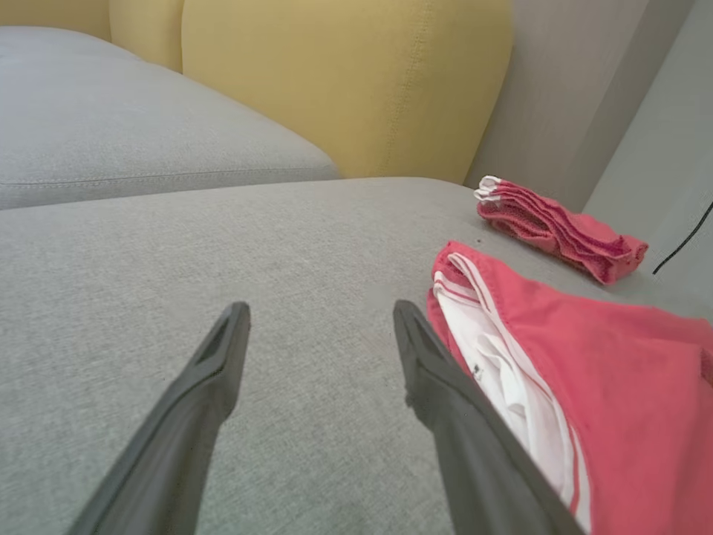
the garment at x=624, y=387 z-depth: 7.9 in
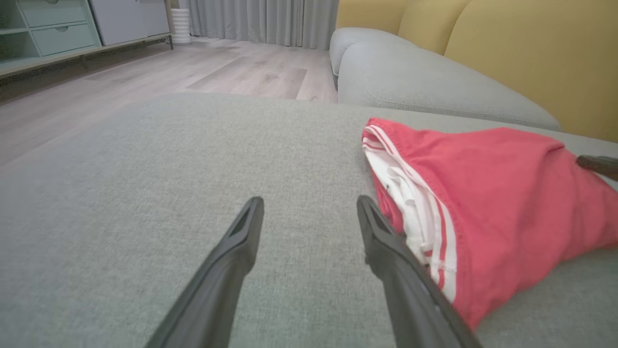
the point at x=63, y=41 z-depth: 53.4 in
